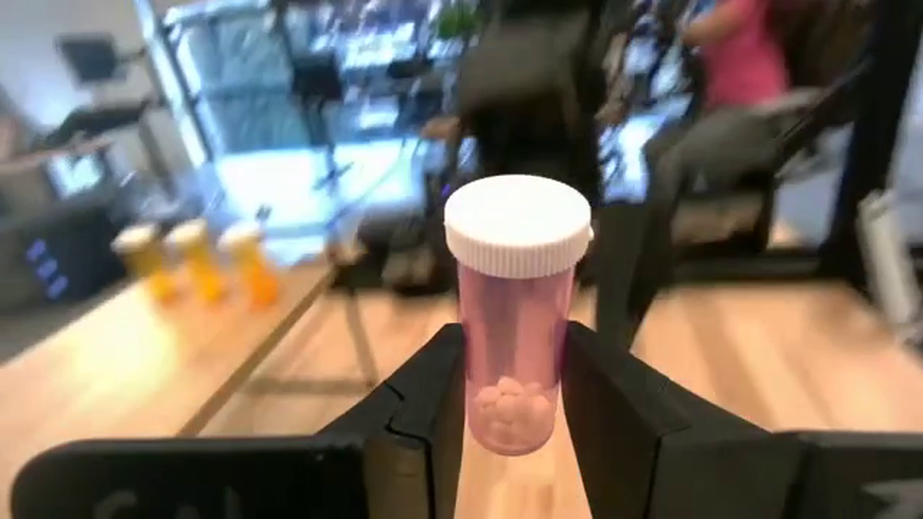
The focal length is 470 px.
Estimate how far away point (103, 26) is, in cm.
372.9
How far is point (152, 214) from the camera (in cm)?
382.9
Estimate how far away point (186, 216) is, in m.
3.90
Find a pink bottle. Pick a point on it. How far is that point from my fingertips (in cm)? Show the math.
Where the fingertips would meet: at (509, 345), depth ≈ 11.0 cm
Pink bottle: at (517, 216), depth ≈ 8.9 cm
Ahead = object depth − fingertip depth = 8.9 − 11.0 = -2.1 cm
Right of the fingertips ≈ 0.0 cm
Down from the fingertips ≈ -2.8 cm
Distance = √(ahead² + right² + down²) = √((-2.1)² + 0.0² + (-2.8)²) = 3.5 cm
